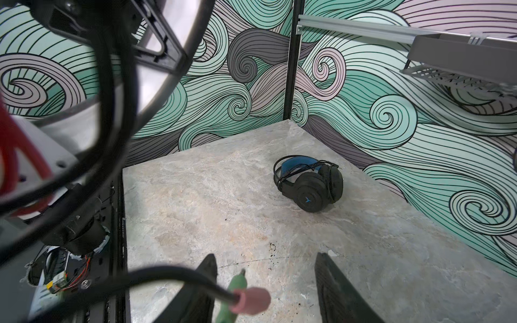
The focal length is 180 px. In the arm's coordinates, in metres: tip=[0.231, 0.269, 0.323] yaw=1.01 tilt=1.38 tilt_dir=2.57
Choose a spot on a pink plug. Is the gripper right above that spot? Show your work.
Pink plug: at (252, 300)
Going straight down, the gripper lands: below the picture
Gap right in the picture ≈ -0.005 m
Gap up in the picture ≈ -0.014 m (measured parallel to the ground, though from here the point appears above the landing spot)
Picture right, in the arm's axes = (cos(yaw), sin(yaw)) = (cos(1.01), sin(1.01)) = (0.532, 0.847)
Picture up, in the arm's axes = (-sin(yaw), cos(yaw)) = (-0.847, 0.532)
Move = gap right · picture right + gap up · picture up = -0.005 · (0.532, 0.847) + (-0.014) · (-0.847, 0.532) = (0.009, -0.012) m
Target = tip + move = (0.231, 0.269) + (0.009, -0.012) = (0.240, 0.257) m
Distance to move = √(0.009² + (-0.012)²) = 0.015 m
Lined up (within 0.02 m)? 0.015 < 0.02, so yes
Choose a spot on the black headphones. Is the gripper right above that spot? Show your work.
Black headphones: at (310, 184)
Going straight down, the gripper lands: below the picture
Gap right in the picture ≈ 0.131 m
Gap up in the picture ≈ 0.282 m
Picture right, in the arm's axes = (cos(yaw), sin(yaw)) = (cos(1.01), sin(1.01)) = (0.532, 0.847)
Picture up, in the arm's axes = (-sin(yaw), cos(yaw)) = (-0.847, 0.532)
Move = gap right · picture right + gap up · picture up = 0.131 · (0.532, 0.847) + 0.282 · (-0.847, 0.532) = (-0.169, 0.261) m
Target = tip + move = (0.231, 0.269) + (-0.169, 0.261) = (0.062, 0.530) m
Distance to move = √((-0.169)² + 0.261²) = 0.311 m
Lined up (within 0.02 m)? 0.311 ≥ 0.02, so no
